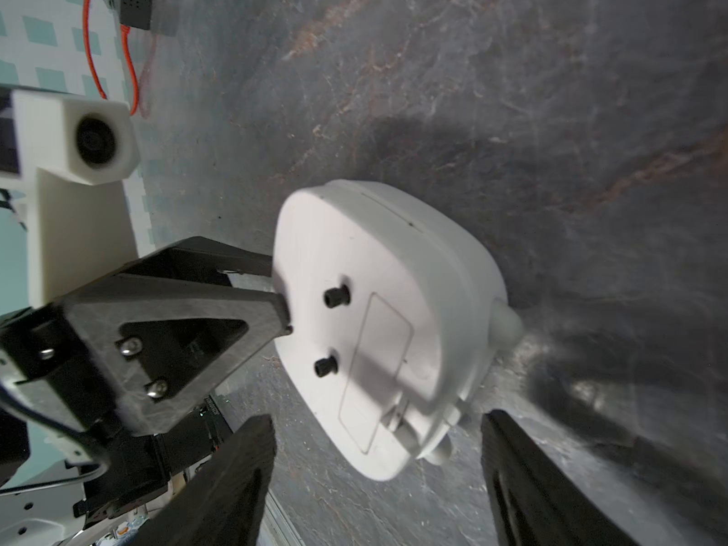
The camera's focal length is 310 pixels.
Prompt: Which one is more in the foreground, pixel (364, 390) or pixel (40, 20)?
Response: Should be pixel (364, 390).

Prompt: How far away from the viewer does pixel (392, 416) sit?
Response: I'd say 9.9cm.

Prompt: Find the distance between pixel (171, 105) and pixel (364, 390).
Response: It comes to 37.1cm.

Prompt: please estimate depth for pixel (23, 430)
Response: It's roughly 19.7cm from the lens.

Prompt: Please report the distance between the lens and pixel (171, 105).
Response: Maybe 33.5cm.

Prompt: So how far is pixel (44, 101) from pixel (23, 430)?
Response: I get 18.9cm.

